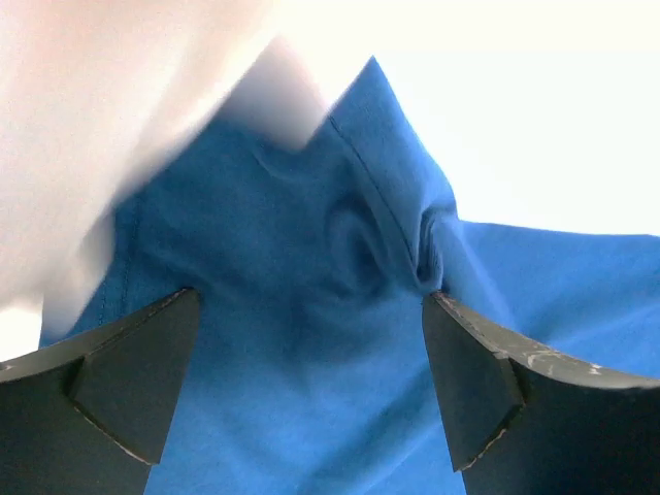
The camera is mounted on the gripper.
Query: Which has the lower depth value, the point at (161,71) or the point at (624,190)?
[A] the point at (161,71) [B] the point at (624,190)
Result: [A] the point at (161,71)
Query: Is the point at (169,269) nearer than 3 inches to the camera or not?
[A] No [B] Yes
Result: [A] No
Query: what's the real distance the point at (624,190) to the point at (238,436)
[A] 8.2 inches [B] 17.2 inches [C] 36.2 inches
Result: [A] 8.2 inches
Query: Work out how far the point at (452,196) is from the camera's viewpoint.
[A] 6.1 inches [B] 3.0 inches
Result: [A] 6.1 inches
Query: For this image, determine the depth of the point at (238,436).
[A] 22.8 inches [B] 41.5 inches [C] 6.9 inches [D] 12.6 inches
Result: [C] 6.9 inches
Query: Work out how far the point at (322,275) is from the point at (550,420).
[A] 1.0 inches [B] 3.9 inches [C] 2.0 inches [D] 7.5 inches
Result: [B] 3.9 inches
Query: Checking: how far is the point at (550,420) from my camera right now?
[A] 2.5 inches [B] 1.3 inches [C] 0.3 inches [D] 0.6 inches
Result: [A] 2.5 inches
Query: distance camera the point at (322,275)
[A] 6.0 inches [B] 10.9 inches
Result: [A] 6.0 inches
